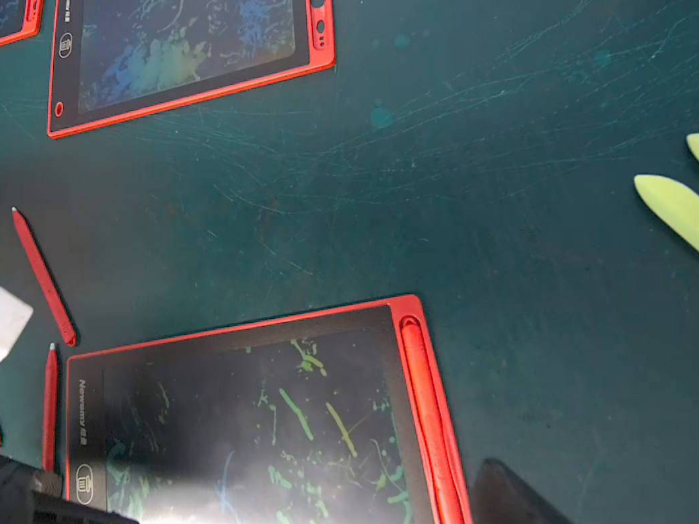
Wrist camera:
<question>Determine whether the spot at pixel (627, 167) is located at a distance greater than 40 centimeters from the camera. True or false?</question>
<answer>false</answer>
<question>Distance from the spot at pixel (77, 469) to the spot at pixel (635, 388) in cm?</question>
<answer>approx 29.7 centimeters</answer>
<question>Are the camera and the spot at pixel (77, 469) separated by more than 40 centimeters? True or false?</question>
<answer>false</answer>
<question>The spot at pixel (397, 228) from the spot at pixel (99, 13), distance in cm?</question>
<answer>Estimated: 28.4 centimeters.</answer>
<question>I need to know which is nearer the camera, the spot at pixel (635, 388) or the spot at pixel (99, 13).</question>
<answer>The spot at pixel (635, 388) is nearer the lens.</answer>
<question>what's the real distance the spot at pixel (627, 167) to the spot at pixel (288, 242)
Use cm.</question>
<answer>That's roughly 16.7 centimeters.</answer>
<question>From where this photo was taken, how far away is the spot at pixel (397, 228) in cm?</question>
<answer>I'd estimate 25.9 centimeters.</answer>
